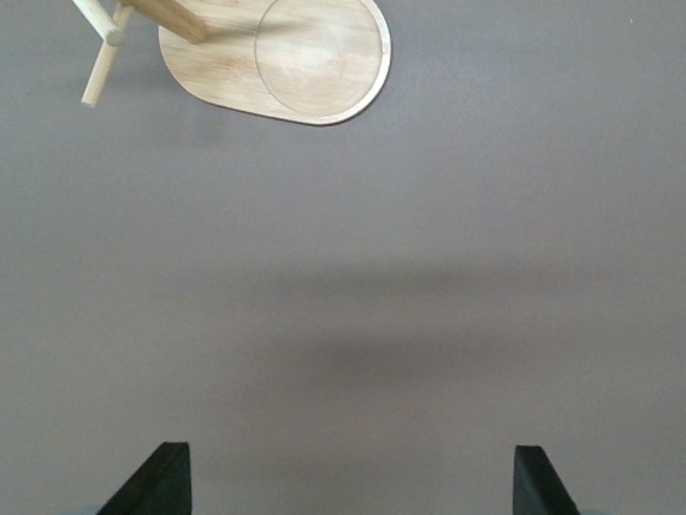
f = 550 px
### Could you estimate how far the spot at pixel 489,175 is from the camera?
Roughly 52.4cm from the viewpoint.

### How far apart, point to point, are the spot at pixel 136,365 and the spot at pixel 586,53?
Approximately 54.8cm.

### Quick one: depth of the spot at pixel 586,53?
That's 49.5cm.

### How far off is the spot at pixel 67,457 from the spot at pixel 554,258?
My estimate is 56.0cm.

